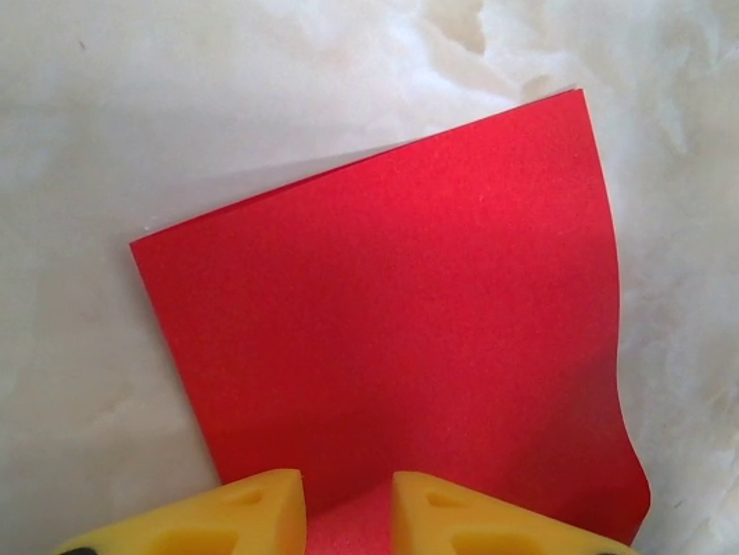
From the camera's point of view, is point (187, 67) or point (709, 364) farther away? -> point (709, 364)
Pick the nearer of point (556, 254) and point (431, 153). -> point (431, 153)
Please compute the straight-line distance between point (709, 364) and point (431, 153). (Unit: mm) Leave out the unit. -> 116
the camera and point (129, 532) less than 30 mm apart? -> No.
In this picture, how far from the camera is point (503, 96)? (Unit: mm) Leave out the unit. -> 107
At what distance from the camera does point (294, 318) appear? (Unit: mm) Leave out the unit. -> 88
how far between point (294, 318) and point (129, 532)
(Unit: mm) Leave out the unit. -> 38
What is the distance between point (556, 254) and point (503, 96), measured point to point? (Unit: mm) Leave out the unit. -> 35
